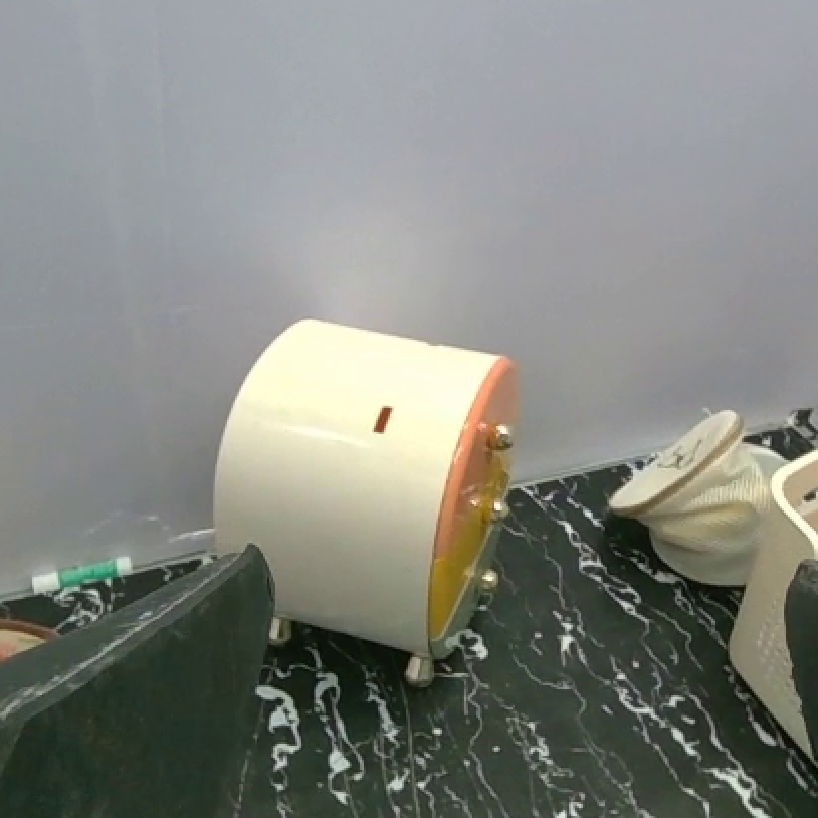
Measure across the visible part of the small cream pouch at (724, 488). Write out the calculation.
Physical span ≈ 14.7 cm
Opposite edges: (660, 558), (763, 448)
Span in the image = sqrt((763 - 660)^2 + (558 - 448)^2) = 151 px
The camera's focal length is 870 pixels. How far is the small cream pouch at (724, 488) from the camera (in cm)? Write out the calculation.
Distance from the camera = focal length * physical span / span in the image = 870 * 14.7 / 151 = 84.7 cm
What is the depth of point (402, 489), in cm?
58.2
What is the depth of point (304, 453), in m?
0.592
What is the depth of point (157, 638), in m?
0.105
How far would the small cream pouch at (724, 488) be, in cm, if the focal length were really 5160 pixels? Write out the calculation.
Distance from the camera = focal length * physical span / span in the image = 5160 * 14.7 / 151 = 502.3 cm
